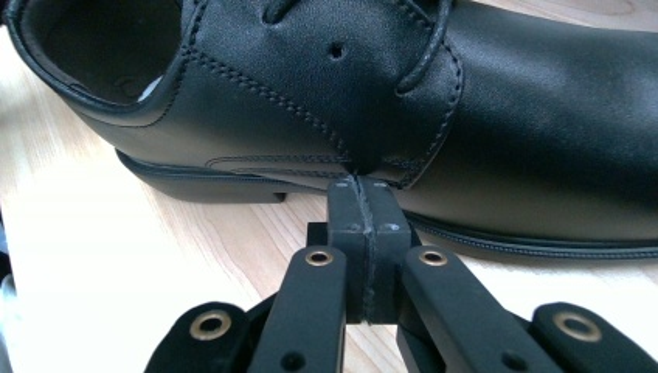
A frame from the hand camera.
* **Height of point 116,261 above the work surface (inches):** 0.0
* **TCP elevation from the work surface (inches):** 1.8
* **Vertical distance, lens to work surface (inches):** 5.9
